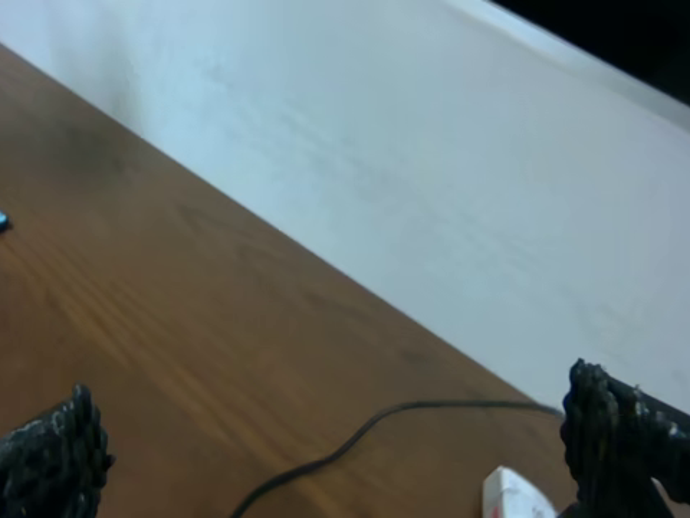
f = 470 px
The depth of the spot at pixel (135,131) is 692mm.
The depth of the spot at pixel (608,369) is 595mm.
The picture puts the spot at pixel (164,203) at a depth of 565mm.
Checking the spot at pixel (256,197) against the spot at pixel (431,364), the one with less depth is the spot at pixel (431,364).
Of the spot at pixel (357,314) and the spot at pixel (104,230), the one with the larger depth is the spot at pixel (357,314).
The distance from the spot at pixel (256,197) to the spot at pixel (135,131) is 221mm.
